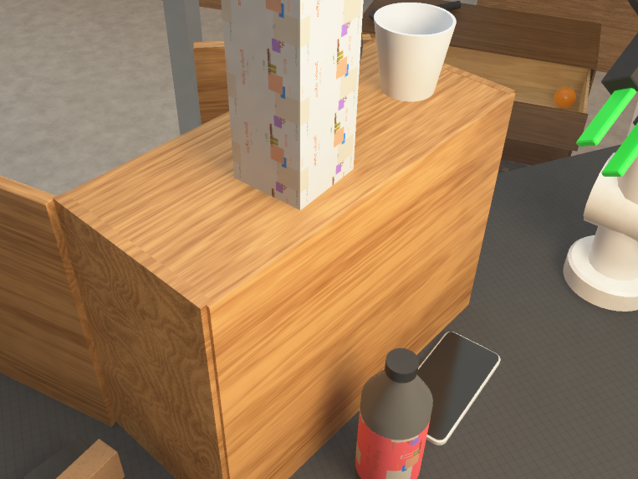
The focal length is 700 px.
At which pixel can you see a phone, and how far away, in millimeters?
[454,381], 834 millimeters

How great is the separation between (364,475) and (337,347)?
141 millimetres

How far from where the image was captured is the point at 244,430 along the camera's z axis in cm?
61.8

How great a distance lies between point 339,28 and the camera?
1.692 ft

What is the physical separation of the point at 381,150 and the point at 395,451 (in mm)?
285

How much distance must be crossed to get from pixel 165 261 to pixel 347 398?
31.8 cm

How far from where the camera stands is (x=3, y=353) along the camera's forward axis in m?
0.801

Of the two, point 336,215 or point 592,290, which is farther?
point 592,290

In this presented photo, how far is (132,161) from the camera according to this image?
0.631m

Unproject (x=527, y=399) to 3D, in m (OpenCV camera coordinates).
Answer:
(0.244, 0.187, 0.827)

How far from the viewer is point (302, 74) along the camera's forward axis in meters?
0.502

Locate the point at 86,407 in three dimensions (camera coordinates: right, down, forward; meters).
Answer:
(-0.259, 0.187, 0.784)

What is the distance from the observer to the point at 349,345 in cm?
70.6

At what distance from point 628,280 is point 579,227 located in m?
0.157

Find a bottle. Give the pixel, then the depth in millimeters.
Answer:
(393, 425), 644 millimeters

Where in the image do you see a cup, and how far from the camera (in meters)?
(411,54), 0.678 meters

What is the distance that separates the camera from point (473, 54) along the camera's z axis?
6.952 feet

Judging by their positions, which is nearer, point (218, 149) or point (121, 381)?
point (218, 149)

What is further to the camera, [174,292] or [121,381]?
[121,381]

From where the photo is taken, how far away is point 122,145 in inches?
105.95
